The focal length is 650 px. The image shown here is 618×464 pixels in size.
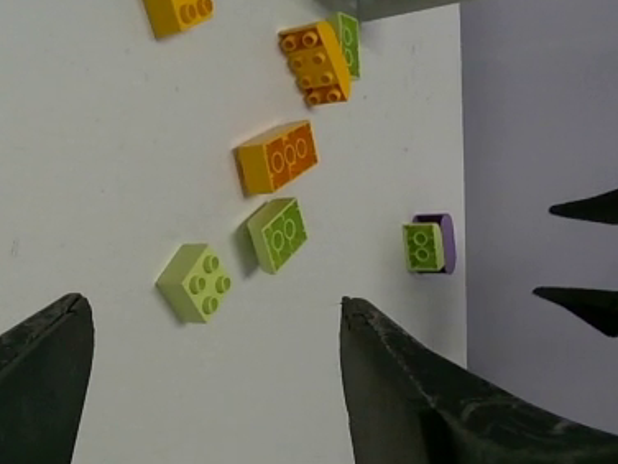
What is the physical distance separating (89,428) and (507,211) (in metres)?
0.677

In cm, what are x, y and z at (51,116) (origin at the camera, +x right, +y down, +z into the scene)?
(-11.8, -5.3, 28.5)

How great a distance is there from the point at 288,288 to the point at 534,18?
1.897ft

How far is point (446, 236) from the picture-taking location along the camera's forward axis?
0.665 m

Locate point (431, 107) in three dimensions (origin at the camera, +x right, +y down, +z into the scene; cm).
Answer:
(13.3, -13.7, 73.3)

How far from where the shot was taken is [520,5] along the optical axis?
85.8 centimetres

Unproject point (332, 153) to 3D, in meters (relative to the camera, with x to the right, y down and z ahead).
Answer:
(0.018, -0.063, 0.526)

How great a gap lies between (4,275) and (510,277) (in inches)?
28.04

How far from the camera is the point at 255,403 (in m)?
0.423

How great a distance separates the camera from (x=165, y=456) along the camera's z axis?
1.135 ft

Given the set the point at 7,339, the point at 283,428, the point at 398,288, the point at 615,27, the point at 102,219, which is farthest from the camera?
the point at 615,27

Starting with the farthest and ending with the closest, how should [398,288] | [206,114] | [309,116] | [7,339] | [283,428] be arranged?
[398,288]
[309,116]
[283,428]
[206,114]
[7,339]

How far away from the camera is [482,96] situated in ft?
2.884

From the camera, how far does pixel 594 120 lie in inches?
32.10

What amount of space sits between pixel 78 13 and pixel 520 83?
679 millimetres

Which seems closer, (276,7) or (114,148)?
(114,148)

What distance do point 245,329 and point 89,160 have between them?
16.2cm

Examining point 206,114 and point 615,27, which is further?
point 615,27

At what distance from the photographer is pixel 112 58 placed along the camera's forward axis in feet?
1.043

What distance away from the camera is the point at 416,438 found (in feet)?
0.279

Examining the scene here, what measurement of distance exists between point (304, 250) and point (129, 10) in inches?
8.66

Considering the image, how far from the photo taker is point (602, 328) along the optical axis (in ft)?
1.982

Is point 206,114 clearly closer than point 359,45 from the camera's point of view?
Yes
